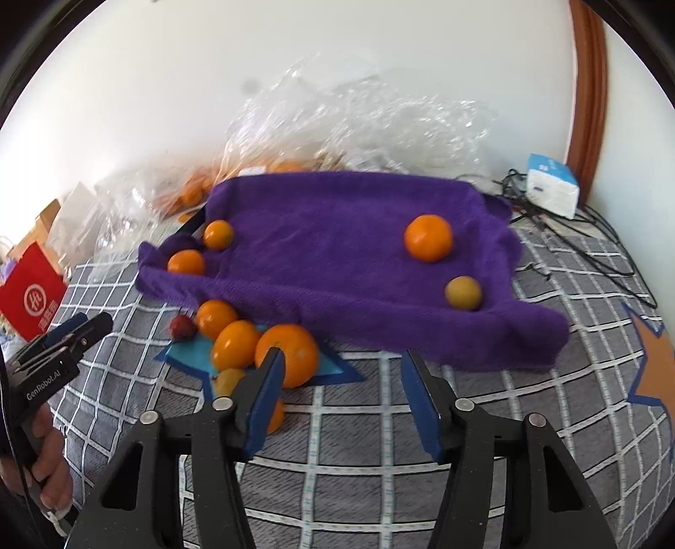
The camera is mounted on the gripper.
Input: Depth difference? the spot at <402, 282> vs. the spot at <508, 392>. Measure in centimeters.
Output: 7.3 cm
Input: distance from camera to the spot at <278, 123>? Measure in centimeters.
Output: 34.8 cm
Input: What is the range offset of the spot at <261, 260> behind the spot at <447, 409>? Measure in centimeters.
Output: 17.6 cm
